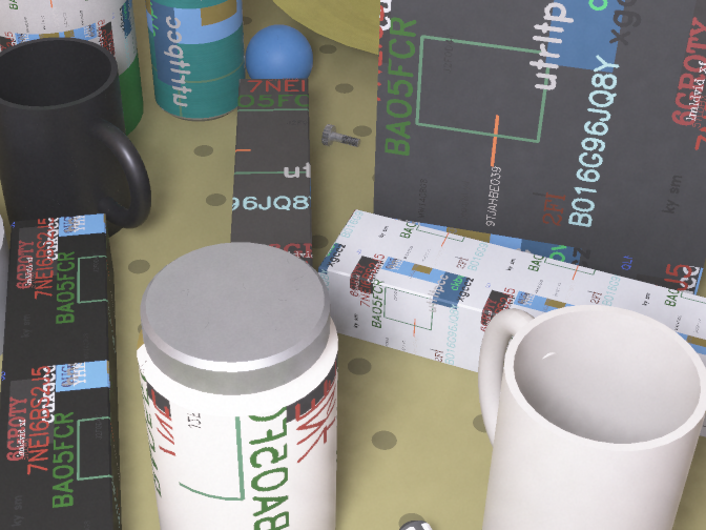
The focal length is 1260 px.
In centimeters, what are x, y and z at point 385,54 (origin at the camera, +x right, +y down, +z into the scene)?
(1.4, -9.3, 55.7)

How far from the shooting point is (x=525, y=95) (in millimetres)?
554

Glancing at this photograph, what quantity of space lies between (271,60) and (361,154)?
7.7 cm

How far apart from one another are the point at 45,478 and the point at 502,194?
24.8 cm

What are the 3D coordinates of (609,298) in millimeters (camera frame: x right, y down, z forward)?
(113, 15, 556)

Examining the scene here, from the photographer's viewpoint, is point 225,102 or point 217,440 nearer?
point 217,440

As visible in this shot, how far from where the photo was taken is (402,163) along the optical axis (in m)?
0.593

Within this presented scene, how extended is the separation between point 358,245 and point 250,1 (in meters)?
0.304

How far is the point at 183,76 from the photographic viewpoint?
27.45 inches

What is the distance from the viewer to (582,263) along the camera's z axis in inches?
23.86

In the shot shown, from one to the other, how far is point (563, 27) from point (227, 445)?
0.232 m

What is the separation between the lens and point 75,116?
58.7cm

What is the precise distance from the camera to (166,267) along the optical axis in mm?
436

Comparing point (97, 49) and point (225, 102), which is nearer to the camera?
point (97, 49)

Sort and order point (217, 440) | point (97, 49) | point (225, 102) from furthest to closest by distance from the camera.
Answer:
point (225, 102)
point (97, 49)
point (217, 440)

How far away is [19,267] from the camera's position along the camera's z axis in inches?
22.18

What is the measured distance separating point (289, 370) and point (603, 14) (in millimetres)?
215

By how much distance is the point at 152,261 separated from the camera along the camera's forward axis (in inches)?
24.71

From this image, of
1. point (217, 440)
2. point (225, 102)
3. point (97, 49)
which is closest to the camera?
point (217, 440)

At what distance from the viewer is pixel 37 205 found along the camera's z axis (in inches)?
24.28

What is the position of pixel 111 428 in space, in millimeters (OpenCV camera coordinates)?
(-96, 65, 500)

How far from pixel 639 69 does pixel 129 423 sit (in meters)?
0.265
